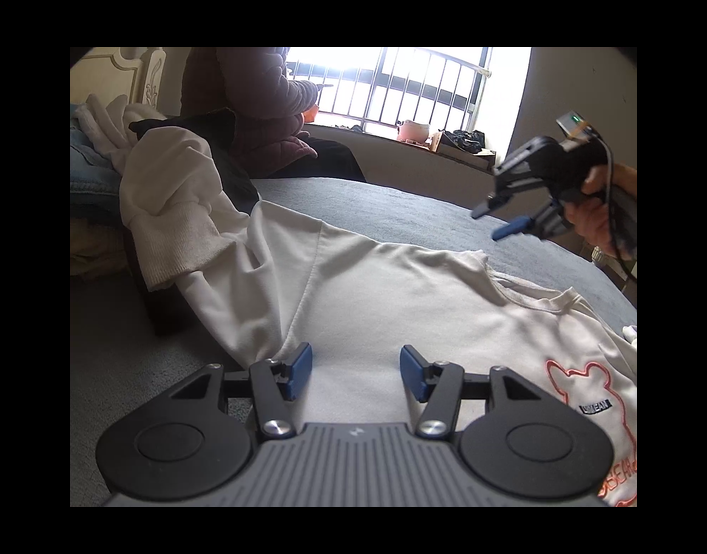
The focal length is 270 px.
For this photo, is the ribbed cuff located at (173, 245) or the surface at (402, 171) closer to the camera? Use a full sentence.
Of the ribbed cuff located at (173, 245) and the surface at (402, 171), the camera is closer to the ribbed cuff located at (173, 245).
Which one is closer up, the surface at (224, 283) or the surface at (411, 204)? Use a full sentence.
Of the surface at (224, 283) and the surface at (411, 204), the camera is closer to the surface at (224, 283).
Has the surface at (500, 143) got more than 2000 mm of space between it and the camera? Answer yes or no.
No
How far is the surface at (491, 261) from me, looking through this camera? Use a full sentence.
The image puts the surface at (491, 261) at a depth of 370 mm.
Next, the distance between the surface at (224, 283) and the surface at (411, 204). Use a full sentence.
distance from the surface at (224, 283) to the surface at (411, 204) is roughly 481 mm
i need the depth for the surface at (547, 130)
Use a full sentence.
The camera is separated from the surface at (547, 130) by 989 mm.
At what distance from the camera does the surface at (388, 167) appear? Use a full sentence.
Seen from the camera, the surface at (388, 167) lies at a depth of 1256 mm.
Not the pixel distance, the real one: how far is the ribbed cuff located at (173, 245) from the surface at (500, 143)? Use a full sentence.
A string stretched from the ribbed cuff located at (173, 245) to the surface at (500, 143) would measure 1665 mm.
